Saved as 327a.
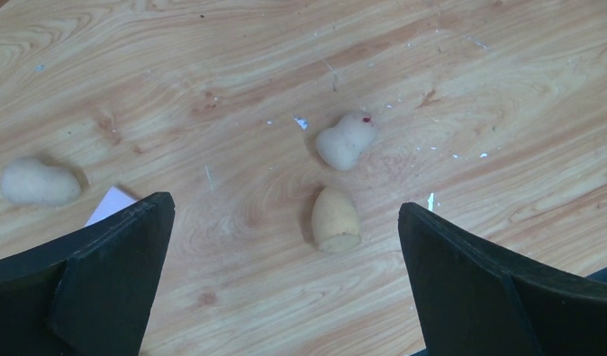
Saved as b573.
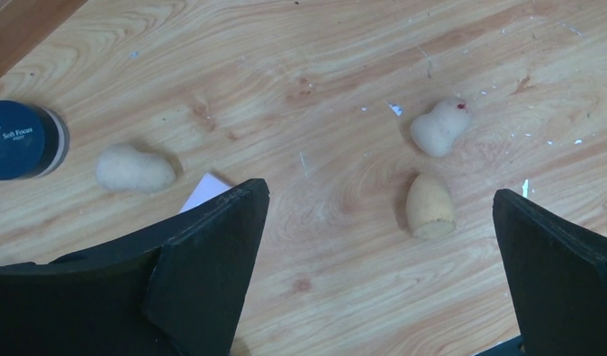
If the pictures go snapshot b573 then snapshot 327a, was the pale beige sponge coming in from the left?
no
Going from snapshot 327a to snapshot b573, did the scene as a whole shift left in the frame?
no
